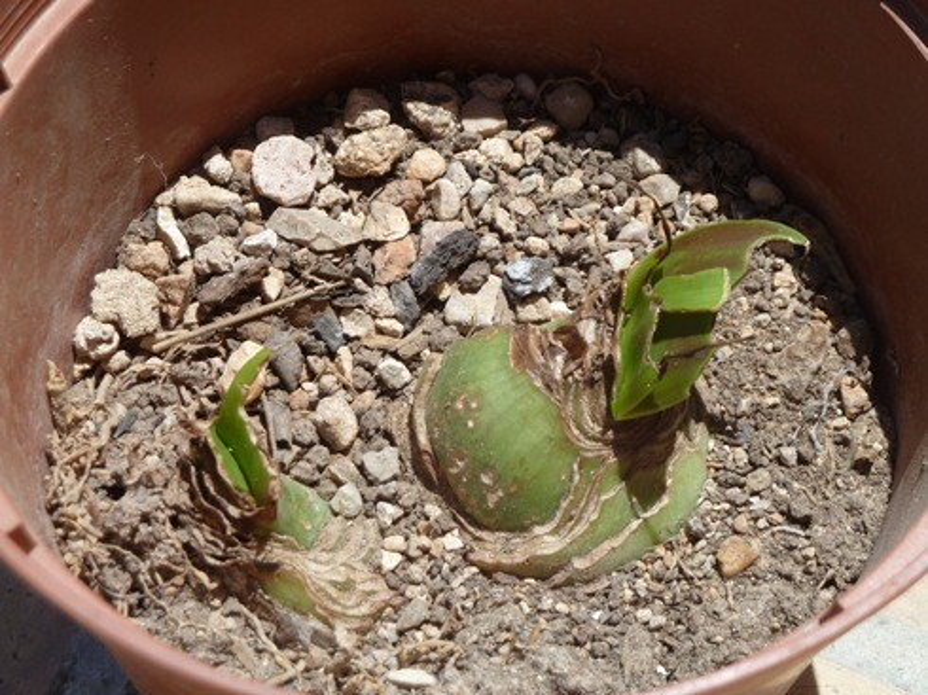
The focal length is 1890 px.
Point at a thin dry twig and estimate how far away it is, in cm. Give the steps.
Position in the image: (241, 317)
Edges: (150, 349), (343, 283)
Apparent size = sqrt((343 - 150)^2 + (349 - 283)^2) = 204 px
Physical size ≈ 4.8 cm
Depth = focal length * physical size / apparent size = 1890 * 4.8 / 204 = 44.5 cm
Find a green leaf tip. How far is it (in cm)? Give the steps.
Position in the image: (680, 311)
Edges: (612, 415), (741, 220)
Apparent size = sqrt((741 - 612)^2 + (415 - 220)^2) = 234 px
Physical size ≈ 4.7 cm
Depth = focal length * physical size / apparent size = 1890 * 4.7 / 234 = 38.0 cm
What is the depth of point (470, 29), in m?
0.48
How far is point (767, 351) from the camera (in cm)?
45.6
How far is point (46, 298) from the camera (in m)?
0.43
